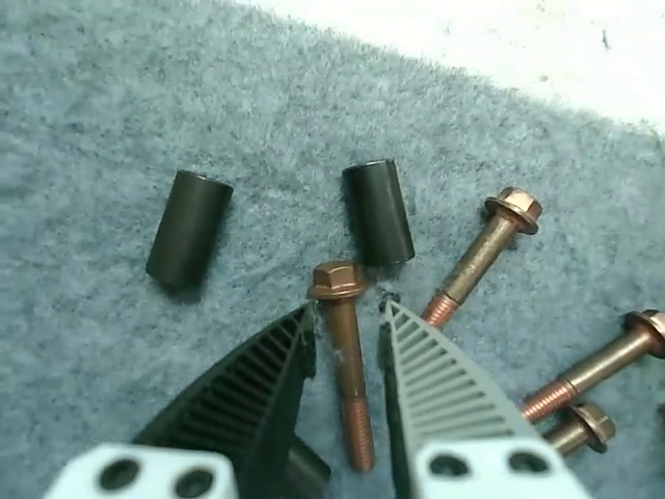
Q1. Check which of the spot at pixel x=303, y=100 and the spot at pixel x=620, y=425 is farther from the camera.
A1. spot at pixel x=620, y=425

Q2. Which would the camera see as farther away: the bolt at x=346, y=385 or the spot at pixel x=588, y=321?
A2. spot at pixel x=588, y=321

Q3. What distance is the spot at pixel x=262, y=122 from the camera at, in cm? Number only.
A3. 16.0

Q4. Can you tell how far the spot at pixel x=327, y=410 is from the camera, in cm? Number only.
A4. 16.5

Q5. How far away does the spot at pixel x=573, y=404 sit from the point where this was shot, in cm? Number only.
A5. 17.7

